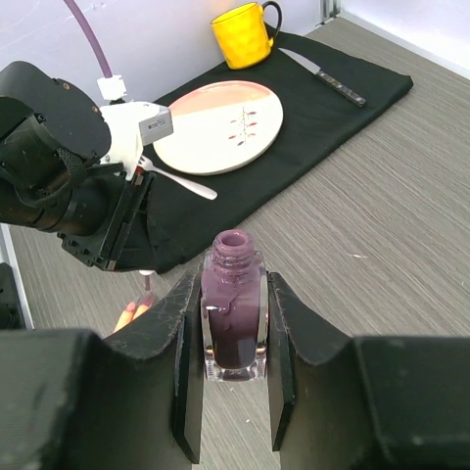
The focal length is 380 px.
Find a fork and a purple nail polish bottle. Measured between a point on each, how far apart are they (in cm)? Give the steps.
Fork: pixel (197, 188), depth ≈ 54.1 cm
Purple nail polish bottle: pixel (234, 283), depth ≈ 11.7 cm
Gap in the image plane ≈ 10.2 cm
Depth gap = 54.1 - 11.7 = 42.4 cm
Straight-line distance = sqrt(gap in the image plane^2 + depth gap^2) = sqrt(10.2^2 + 42.4^2) = 43.6 cm
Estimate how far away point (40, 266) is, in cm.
53.5
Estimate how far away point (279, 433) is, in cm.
9.3
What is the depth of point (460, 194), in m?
0.458
